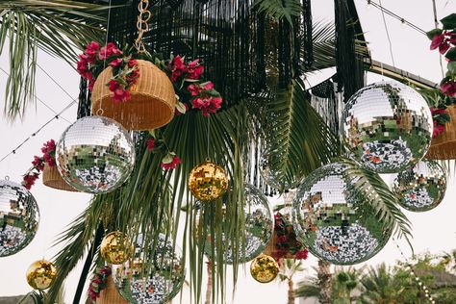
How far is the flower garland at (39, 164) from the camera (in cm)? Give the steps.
Edge pixels: (55, 141), (22, 185)
Real size ≈ 34.3 cm
Apparent size = √((55 - 22)² + (185 - 141)²) = 55 px
Focal length ≈ 580 px
Depth = focal length × real size / apparent size = 580 × 34.3 / 55 = 361.7 cm
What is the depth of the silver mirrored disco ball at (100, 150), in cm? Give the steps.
Edge pixels: (55, 154), (135, 154)
Real size ≈ 27.3 cm
Apparent size = 135 - 55 = 80 px
Depth = focal length × real size / apparent size = 580 × 27.3 / 80 = 197.9 cm
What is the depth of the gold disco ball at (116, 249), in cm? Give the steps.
Edge pixels: (116, 230), (116, 264)
Real size ≈ 18.2 cm
Apparent size = 264 - 230 = 34 px
Depth = focal length × real size / apparent size = 580 × 18.2 / 34 = 310.5 cm
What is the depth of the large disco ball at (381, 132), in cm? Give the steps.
Edge pixels: (387, 81), (387, 173)
Real size ≈ 28.3 cm
Apparent size = 173 - 81 = 92 px
Depth = focal length × real size / apparent size = 580 × 28.3 / 92 = 178.4 cm
